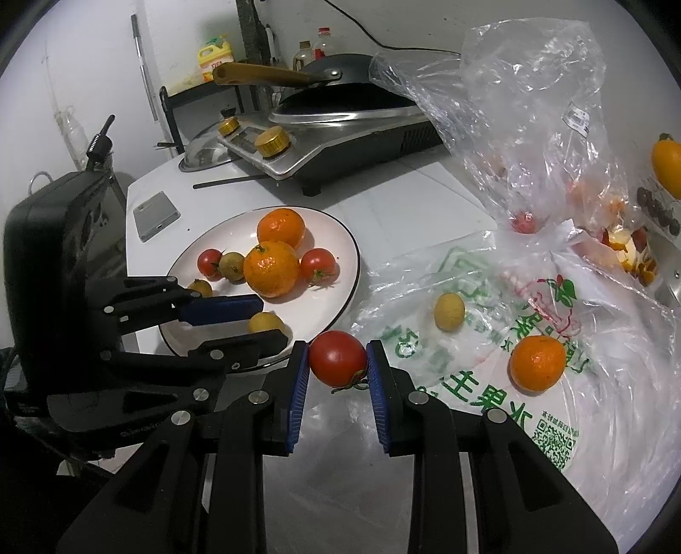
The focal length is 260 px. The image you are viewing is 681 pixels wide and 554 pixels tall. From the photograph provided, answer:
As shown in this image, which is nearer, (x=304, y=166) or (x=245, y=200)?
(x=304, y=166)

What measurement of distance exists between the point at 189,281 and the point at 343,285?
15.0 cm

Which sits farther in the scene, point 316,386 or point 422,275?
point 422,275

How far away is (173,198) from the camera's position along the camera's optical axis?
16.14 inches

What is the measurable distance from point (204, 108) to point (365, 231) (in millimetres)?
1176

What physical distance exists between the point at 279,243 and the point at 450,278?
0.441ft

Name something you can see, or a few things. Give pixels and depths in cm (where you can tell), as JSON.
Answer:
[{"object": "smaller orange mandarin", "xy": [536, 362], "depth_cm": 12.1}, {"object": "pale yellow fruit", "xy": [448, 311], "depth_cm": 16.9}, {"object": "printed white plastic bag", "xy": [532, 405], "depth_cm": 12.9}, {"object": "crumpled clear plastic bag", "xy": [532, 106]}, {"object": "small round red tomato", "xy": [338, 357], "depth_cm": 11.0}]

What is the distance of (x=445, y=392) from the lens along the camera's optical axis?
0.492ft

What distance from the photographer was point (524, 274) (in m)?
0.162

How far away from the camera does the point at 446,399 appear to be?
5.77 inches

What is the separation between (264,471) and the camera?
0.124m

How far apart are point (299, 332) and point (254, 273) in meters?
0.055

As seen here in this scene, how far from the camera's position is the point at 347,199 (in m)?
0.316

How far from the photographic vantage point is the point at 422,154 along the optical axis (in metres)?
0.397

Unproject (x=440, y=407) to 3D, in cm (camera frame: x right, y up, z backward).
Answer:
(3.3, -4.1, -7.1)

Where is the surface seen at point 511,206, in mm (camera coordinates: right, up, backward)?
(193, 80, -235)

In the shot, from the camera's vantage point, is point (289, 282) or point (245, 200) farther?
point (245, 200)

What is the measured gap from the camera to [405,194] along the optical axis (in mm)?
313
